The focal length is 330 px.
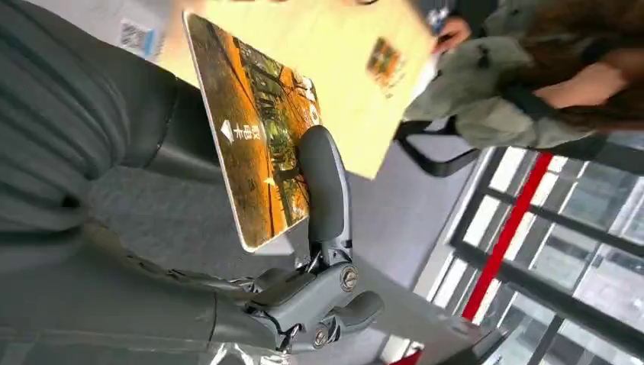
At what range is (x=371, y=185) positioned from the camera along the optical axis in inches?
79.03

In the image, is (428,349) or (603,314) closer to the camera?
(428,349)

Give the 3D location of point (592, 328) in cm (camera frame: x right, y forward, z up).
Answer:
(200.8, 241.4, -108.6)

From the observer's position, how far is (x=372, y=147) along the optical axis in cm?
62.4

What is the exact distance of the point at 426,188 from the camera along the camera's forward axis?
8.461 ft

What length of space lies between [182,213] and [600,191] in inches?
126.72

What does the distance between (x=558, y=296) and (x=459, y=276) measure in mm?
934

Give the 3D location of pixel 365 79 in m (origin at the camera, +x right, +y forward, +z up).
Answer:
(0.071, 0.541, 0.168)

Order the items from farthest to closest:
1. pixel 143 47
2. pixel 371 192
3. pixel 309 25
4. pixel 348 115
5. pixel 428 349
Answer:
1. pixel 371 192
2. pixel 428 349
3. pixel 348 115
4. pixel 309 25
5. pixel 143 47

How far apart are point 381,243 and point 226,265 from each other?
4.134 feet

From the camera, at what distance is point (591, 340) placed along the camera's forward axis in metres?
2.43

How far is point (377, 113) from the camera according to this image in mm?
596

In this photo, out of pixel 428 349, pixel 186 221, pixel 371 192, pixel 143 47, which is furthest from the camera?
pixel 371 192

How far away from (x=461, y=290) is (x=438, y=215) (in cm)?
98.6

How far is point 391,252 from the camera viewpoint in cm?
258.7

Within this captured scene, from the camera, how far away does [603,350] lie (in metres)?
2.38

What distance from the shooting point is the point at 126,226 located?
110.6 centimetres

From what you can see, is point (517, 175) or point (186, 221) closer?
point (186, 221)

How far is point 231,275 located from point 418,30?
1.32 m

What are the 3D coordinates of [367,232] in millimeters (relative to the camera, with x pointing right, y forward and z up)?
(302, 2196, -333)

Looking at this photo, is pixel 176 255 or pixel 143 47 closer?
pixel 143 47

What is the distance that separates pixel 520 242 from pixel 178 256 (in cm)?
291.0

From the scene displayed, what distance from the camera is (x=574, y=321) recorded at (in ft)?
8.19
